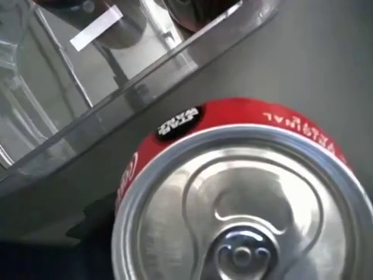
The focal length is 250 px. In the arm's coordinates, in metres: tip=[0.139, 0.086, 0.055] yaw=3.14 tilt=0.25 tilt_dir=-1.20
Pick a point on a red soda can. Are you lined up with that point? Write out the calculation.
Red soda can: pixel (247, 203)
Going straight down, the gripper lands at: (230, 184)
Error right in the image ~ 0.005 m
Error up in the image ~ 0.008 m (measured in the arm's xy plane; from this camera angle, the point appears below the landing spot)
Image right, in the arm's axes = (cos(yaw), sin(yaw)) = (cos(3.14), sin(3.14)) = (-1.000, 0.002)
Image up, in the arm's axes = (-sin(yaw), cos(yaw)) = (-0.002, -1.000)
Move = error right * image right + error up * image up = 0.005 * (-1.000, 0.002) + 0.008 * (-0.002, -1.000) = (-0.005, -0.008) m
Goal = tip + move = (0.139, 0.086) + (-0.005, -0.008) = (0.134, 0.078) m
Length of the move = sqrt((-0.005)**2 + (-0.008)**2) = 0.009 m
Lined up (within 0.02 m)? 0.009 < 0.02, so yes
